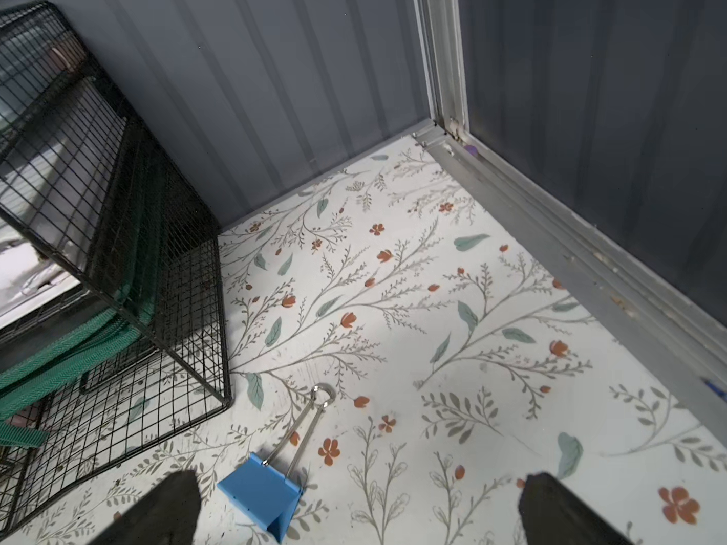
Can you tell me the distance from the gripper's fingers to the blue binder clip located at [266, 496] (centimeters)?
16.3
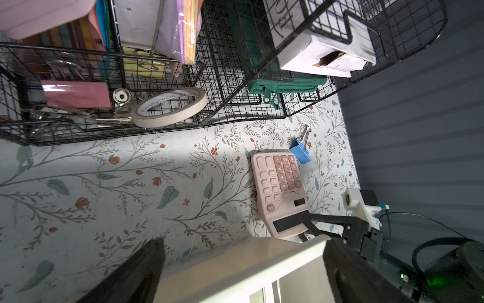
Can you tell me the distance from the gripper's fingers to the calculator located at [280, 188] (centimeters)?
23.5
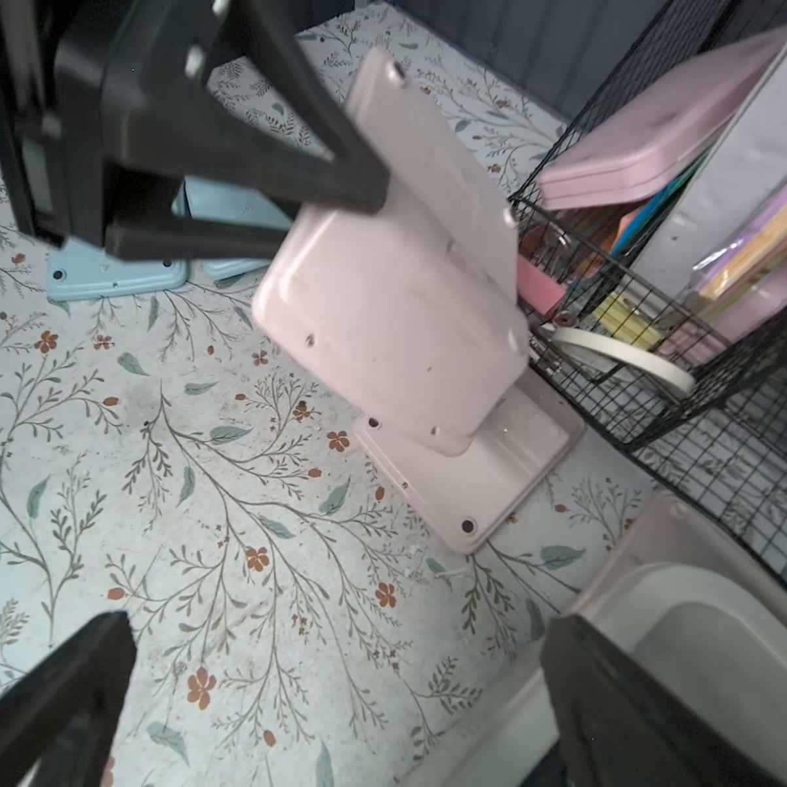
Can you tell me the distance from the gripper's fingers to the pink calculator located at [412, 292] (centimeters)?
11.0
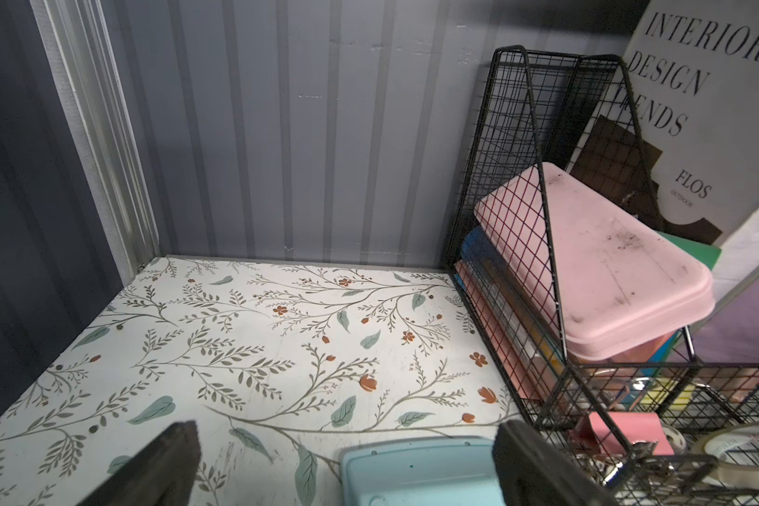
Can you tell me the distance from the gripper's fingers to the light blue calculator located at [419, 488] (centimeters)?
12.5
